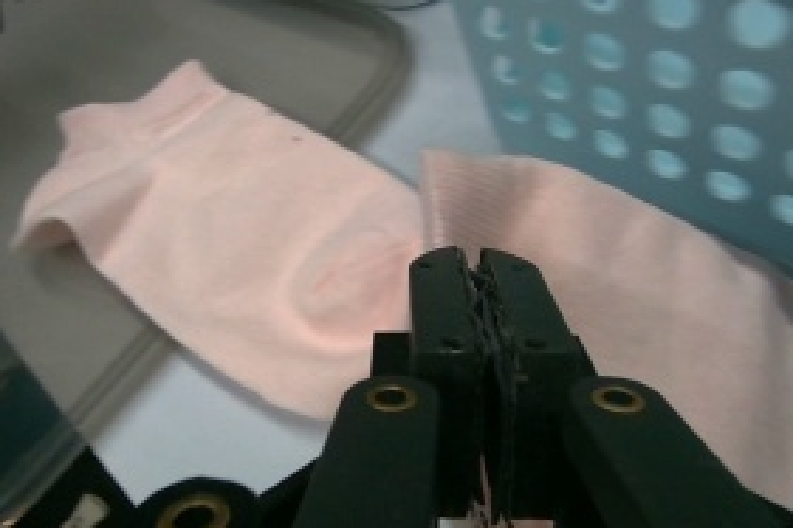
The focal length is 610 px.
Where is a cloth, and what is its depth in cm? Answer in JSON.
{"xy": [244, 227], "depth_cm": 19.7}
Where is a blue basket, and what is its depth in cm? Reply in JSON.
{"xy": [777, 88], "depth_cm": 11.0}
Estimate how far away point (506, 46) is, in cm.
15.1
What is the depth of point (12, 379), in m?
0.198
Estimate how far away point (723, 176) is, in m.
0.138
